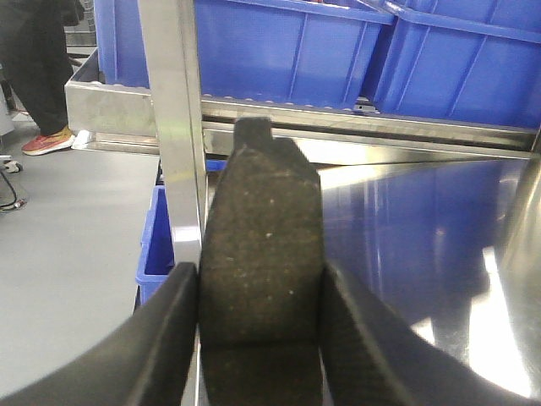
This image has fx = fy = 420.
The blue crate near (156, 246) lies at roughly ninety-four centimetres from the camera.
The distance from the camera to the surface at (250, 40) is sixty-seven centimetres.
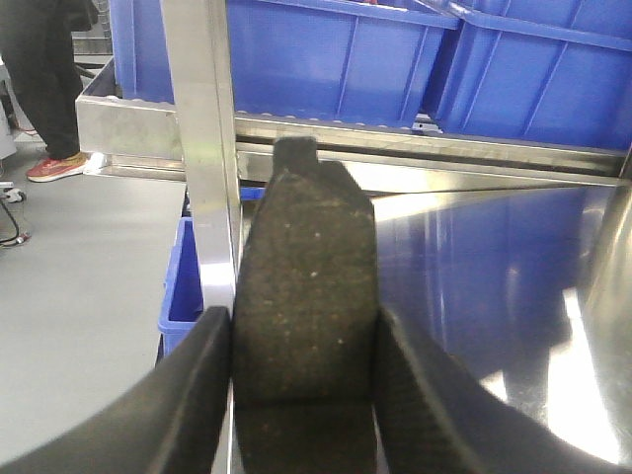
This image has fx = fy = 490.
The surface at (202, 319) lies at roughly eleven centimetres from the camera.
The distance from the camera to the steel table near (513, 297) is forty-nine centimetres.
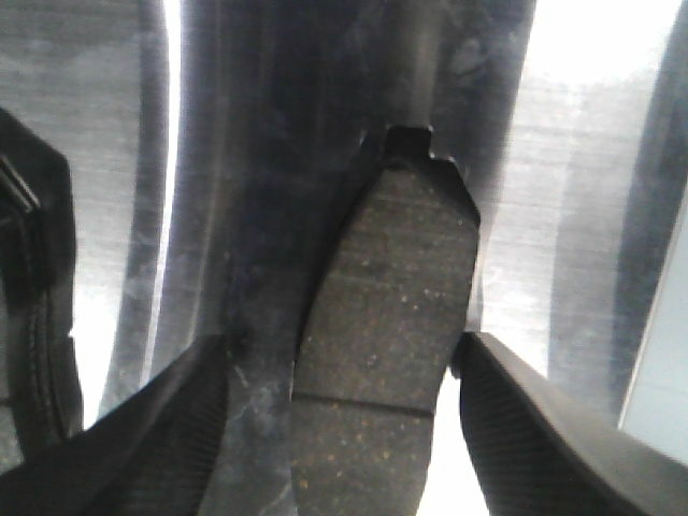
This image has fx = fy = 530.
The surface at (119, 186) lies at roughly thirteen centimetres from the camera.
The distance from the camera to the steel table near (585, 162) is twelve centimetres.
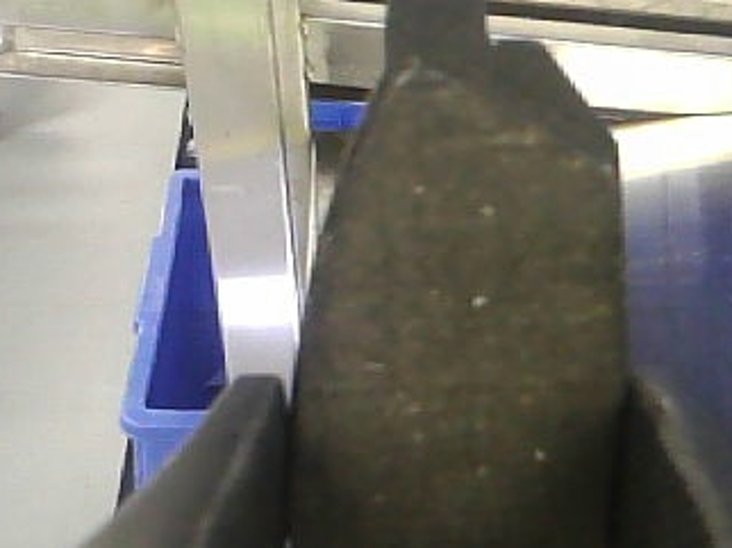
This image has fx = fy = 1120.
The surface at (676, 12) lies at roughly sixty-five centimetres from the camera.
The distance from the camera to the steel post near (223, 12) is fifty-eight centimetres.
